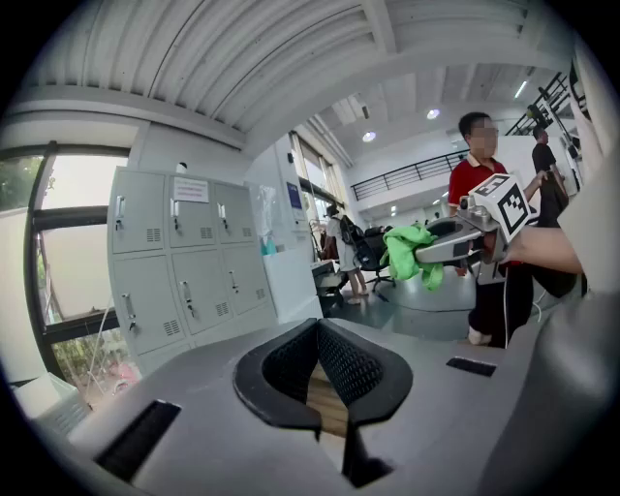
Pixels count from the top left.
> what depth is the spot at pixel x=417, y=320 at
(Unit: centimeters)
135.7 cm
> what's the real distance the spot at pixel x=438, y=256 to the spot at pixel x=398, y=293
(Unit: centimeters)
243.9 cm
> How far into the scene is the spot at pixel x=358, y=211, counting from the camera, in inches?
247.9 in
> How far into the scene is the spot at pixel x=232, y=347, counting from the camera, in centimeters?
6.1 cm
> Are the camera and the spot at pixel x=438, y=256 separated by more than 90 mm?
yes
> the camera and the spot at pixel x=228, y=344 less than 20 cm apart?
yes
